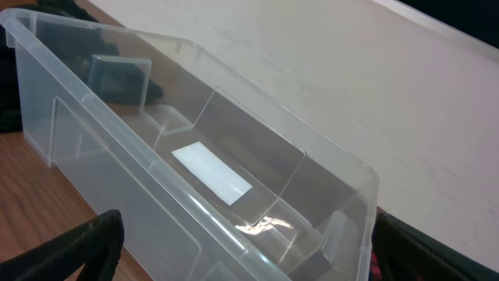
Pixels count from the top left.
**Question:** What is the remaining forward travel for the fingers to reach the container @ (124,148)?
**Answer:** Approximately 87 millimetres

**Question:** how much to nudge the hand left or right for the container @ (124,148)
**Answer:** 87 millimetres to the left

